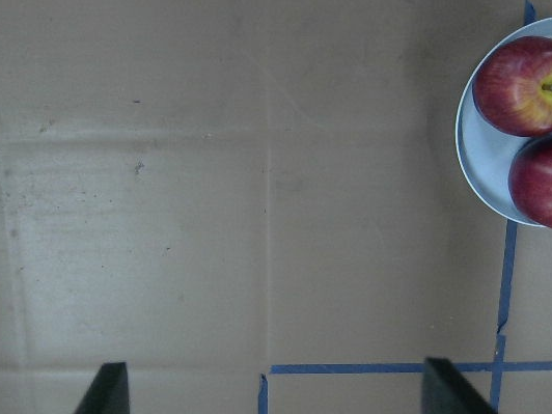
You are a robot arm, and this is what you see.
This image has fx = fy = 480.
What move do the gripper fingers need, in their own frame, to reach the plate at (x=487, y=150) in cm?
Right 21.3 cm, then up 7.3 cm, then forward 28.8 cm
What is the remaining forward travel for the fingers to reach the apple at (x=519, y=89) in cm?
22.2 cm
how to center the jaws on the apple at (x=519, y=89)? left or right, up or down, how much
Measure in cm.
Right 20.2 cm, then up 12.0 cm
